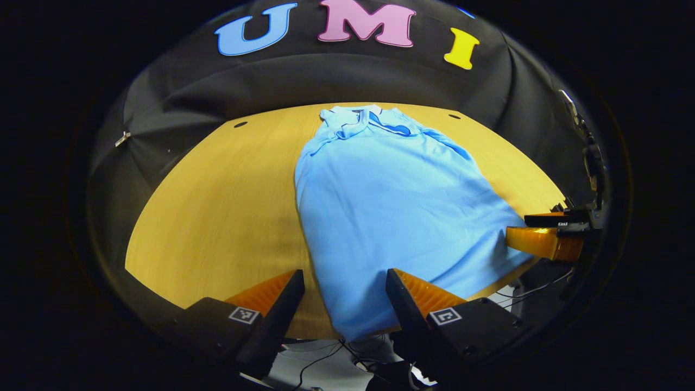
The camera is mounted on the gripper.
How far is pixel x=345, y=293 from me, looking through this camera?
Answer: 134 mm or so.
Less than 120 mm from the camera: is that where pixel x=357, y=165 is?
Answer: No
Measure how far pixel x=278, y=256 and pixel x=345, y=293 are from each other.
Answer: About 80 mm apart.
